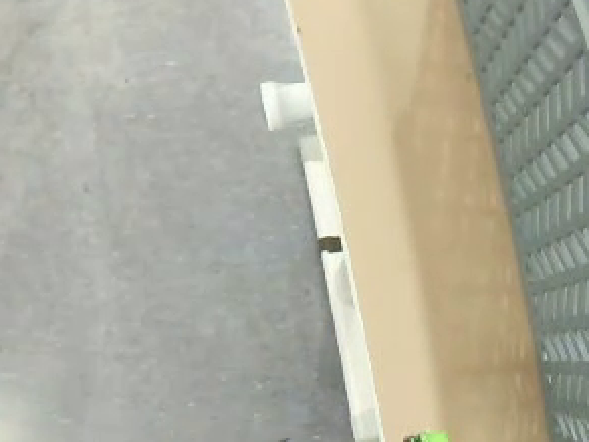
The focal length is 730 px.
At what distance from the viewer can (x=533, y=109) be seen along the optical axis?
0.270m

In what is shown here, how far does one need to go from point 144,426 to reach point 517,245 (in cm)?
94.6

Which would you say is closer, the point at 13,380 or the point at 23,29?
the point at 13,380

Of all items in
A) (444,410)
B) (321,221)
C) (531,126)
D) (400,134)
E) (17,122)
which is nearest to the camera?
(531,126)

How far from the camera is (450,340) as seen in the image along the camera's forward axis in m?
0.317

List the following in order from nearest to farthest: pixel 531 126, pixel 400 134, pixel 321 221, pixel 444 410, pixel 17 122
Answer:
pixel 531 126 < pixel 444 410 < pixel 400 134 < pixel 321 221 < pixel 17 122

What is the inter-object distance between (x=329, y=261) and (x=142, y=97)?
438mm

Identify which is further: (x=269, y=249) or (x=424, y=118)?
(x=269, y=249)

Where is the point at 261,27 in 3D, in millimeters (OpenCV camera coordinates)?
(-56, -347, 1279)

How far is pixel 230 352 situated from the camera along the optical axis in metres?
1.166

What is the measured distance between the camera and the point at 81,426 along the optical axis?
1.138 m

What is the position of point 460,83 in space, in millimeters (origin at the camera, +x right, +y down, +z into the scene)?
(80, -65, 339)

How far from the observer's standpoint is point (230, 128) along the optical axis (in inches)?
48.87

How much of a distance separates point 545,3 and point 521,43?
0.114 feet

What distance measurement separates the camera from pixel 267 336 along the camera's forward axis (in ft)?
3.845

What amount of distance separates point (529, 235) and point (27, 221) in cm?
106.5

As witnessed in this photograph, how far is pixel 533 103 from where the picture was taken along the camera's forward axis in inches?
10.58

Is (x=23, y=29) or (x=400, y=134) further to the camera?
(x=23, y=29)

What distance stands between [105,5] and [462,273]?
113.4 centimetres

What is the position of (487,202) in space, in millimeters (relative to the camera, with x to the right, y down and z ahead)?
(89, -9, 329)

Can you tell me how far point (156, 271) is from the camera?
119.1 centimetres

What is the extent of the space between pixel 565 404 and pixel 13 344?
1070 mm

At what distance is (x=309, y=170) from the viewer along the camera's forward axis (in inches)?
46.55
